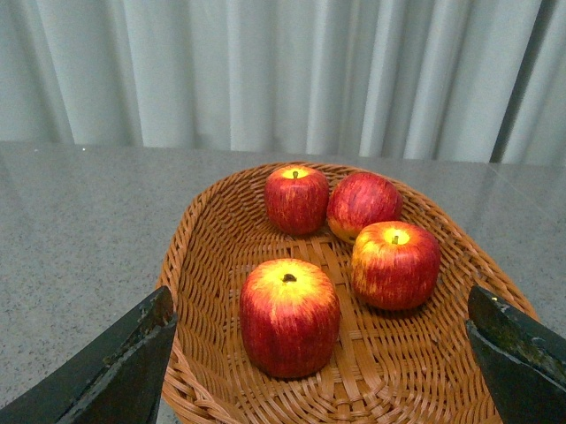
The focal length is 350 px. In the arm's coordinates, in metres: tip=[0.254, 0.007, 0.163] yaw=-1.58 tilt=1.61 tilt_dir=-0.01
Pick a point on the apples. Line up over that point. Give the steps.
Apples: pixel (290, 316)
Spot straight below the gripper: below the image
Error right in the image ≈ -0.002 m
Error up in the image ≈ 0.077 m
Image right, in the arm's axes = (cos(yaw), sin(yaw)) = (cos(-1.58), sin(-1.58)) = (-0.009, -1.000)
Image up, in the arm's axes = (-sin(yaw), cos(yaw)) = (1.000, -0.009)
Move = error right × image right + error up × image up = -0.002 × (-0.009, -1.000) + 0.077 × (1.000, -0.009) = (0.077, 0.001) m
New position = tip + move = (0.254, 0.007) + (0.077, 0.001) = (0.331, 0.008) m
Distance to move = √(0.077² + 0.001²) = 0.077 m
Lined up already (within 0.02 m)? 0.077 ≥ 0.02, so no
